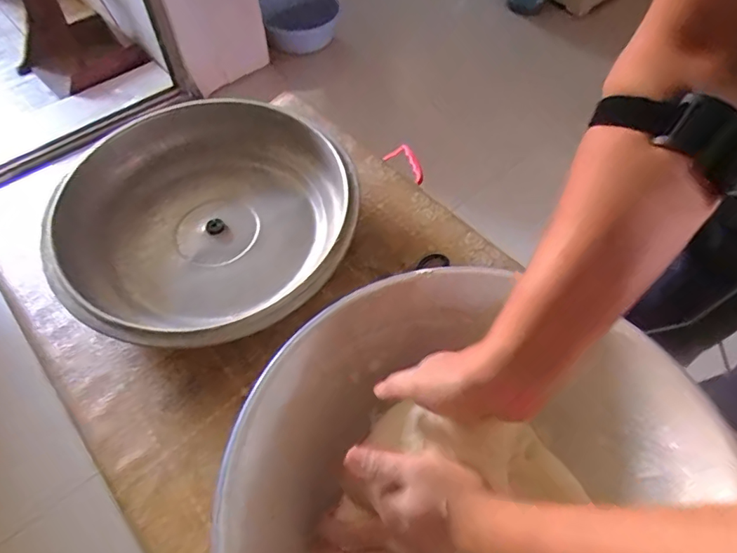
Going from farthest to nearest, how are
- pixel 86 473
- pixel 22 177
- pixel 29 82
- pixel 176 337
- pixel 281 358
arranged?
pixel 29 82 > pixel 22 177 > pixel 86 473 > pixel 176 337 > pixel 281 358

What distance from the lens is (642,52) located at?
0.319 m

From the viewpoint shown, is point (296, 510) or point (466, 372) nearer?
point (466, 372)

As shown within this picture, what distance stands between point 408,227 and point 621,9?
5.954 ft

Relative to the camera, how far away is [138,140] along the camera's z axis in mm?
655

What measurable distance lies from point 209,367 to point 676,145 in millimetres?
486

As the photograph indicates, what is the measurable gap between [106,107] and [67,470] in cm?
118.2

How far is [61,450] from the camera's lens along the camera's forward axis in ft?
3.367

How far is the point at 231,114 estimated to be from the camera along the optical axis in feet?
2.291

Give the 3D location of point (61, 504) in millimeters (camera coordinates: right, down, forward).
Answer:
(-590, 437, 945)

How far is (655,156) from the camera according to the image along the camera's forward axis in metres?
0.302

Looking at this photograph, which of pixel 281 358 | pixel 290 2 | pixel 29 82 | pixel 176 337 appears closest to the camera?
pixel 281 358

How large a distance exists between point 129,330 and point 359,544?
29.7cm

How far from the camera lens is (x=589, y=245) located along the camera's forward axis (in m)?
0.313

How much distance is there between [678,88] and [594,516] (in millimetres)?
271

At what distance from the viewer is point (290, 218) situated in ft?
2.204

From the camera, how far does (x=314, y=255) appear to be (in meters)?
0.629

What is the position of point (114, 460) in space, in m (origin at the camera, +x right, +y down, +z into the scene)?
(-0.260, 0.188, 0.503)

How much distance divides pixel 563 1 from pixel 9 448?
2.513 metres

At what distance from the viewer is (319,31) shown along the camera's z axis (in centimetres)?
176.0

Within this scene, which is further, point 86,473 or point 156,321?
point 86,473

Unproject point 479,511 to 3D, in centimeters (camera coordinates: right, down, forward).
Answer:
(7.6, 16.0, 33.7)

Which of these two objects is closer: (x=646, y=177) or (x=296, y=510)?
(x=646, y=177)
